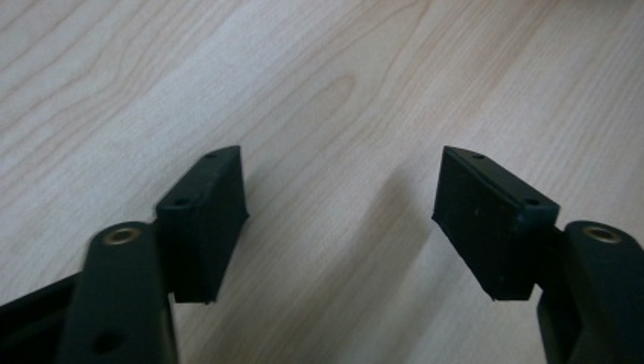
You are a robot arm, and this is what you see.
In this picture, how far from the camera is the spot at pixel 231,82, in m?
approximately 0.115 m
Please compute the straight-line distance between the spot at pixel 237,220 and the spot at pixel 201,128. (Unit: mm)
approximately 39 mm
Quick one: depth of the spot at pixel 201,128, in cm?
approximately 11.1 cm
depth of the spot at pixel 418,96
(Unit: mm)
approximately 123 mm
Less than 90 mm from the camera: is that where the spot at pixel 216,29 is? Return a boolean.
false
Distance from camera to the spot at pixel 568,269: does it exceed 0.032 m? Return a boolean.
true
